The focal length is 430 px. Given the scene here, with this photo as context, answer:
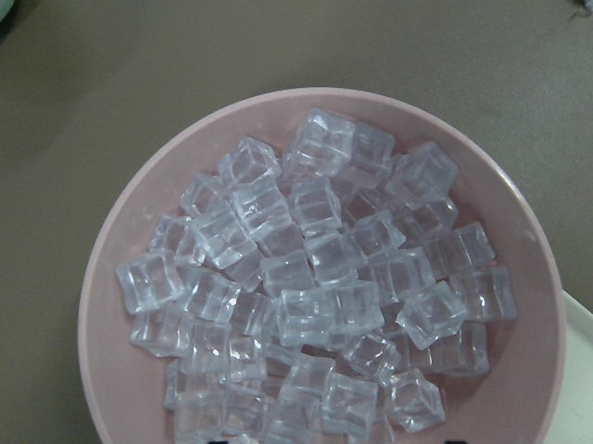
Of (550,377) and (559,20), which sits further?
(559,20)

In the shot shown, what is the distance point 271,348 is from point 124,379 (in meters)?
0.07

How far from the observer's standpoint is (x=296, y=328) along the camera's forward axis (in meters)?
0.21

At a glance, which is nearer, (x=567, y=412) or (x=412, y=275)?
(x=412, y=275)

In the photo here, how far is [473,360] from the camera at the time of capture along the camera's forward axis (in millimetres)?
213

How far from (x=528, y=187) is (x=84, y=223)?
11.68 inches

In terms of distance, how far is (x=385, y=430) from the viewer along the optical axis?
221 millimetres

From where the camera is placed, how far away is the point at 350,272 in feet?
0.71

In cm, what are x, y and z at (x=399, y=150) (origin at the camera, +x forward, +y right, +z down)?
(20.9, 5.0, -3.4)

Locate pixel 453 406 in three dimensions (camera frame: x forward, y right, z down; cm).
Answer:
(22.0, 8.0, 9.6)

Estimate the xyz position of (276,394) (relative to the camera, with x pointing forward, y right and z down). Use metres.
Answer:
(0.219, -0.011, 0.089)

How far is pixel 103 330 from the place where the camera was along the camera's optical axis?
189 millimetres

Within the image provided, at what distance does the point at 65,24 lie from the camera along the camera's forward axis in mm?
312

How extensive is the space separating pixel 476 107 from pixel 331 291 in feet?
0.56

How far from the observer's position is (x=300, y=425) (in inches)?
8.32

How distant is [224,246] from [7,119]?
8.31 inches

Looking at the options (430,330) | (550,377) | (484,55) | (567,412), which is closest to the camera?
(550,377)

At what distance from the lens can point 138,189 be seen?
18.7cm

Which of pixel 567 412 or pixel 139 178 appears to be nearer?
pixel 139 178

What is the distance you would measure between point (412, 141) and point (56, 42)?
10.66 inches

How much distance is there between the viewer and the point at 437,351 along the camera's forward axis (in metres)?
0.22

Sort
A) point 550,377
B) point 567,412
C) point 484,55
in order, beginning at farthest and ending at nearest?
point 484,55 → point 567,412 → point 550,377
